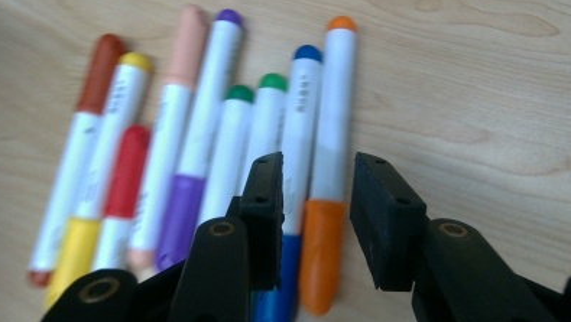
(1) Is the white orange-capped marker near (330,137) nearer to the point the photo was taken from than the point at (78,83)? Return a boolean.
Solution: true
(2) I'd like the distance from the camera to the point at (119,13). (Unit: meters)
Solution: 0.191 m
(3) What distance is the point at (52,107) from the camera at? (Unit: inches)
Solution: 7.3 in
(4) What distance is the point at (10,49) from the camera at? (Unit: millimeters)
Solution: 201 mm
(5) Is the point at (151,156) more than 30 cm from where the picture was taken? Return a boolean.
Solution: false
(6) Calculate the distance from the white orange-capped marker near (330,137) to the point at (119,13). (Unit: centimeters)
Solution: 15.3 cm
